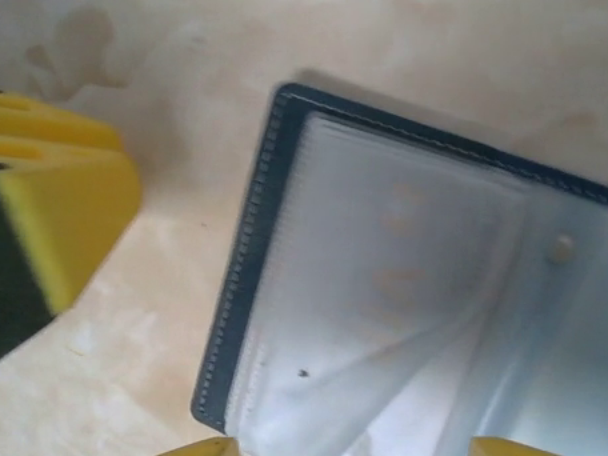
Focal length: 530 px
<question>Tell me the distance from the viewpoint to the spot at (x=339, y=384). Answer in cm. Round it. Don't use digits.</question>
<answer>Fifteen centimetres.</answer>
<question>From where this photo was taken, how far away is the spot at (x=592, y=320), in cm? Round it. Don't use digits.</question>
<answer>Eleven centimetres.</answer>
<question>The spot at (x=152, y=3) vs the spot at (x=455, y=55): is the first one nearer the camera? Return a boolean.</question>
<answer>False</answer>
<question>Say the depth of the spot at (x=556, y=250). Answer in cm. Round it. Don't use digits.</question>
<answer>Twelve centimetres.</answer>
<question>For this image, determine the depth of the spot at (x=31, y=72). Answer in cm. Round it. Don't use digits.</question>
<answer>Nineteen centimetres.</answer>
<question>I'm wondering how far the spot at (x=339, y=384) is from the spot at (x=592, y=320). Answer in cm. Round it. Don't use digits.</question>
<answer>Seven centimetres.</answer>
